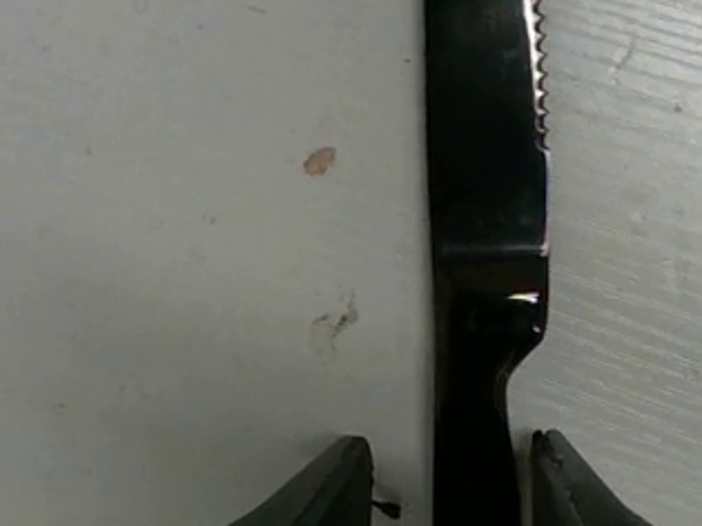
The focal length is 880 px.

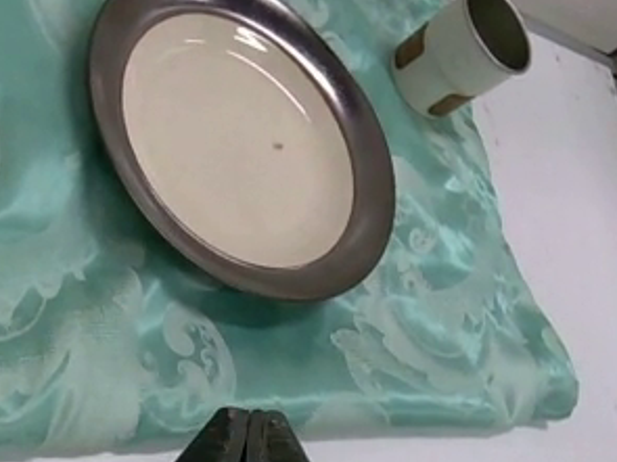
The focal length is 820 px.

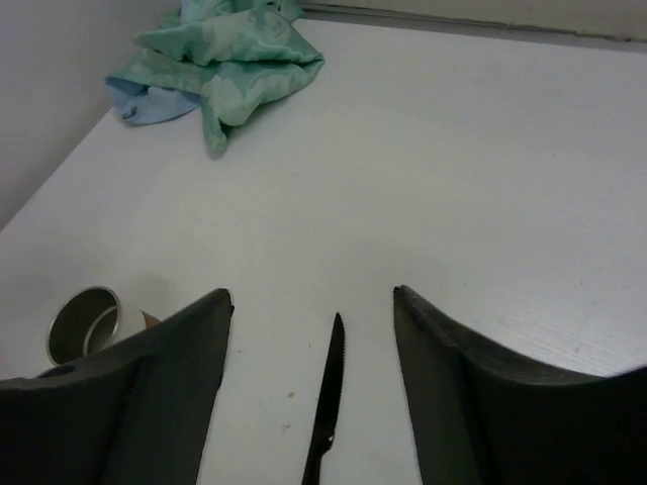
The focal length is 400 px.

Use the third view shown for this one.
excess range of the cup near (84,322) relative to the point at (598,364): 85mm
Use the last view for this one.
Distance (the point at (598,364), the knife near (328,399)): 218mm
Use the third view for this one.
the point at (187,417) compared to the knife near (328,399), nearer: The point at (187,417)
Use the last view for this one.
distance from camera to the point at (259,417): 358mm
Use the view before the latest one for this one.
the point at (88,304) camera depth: 406mm
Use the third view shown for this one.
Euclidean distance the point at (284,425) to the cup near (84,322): 222mm
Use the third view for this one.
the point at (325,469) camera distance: 323mm
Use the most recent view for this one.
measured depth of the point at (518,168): 406mm
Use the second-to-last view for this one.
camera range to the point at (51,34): 451mm
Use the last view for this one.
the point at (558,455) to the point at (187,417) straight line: 86mm
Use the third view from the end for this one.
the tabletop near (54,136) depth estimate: 159mm
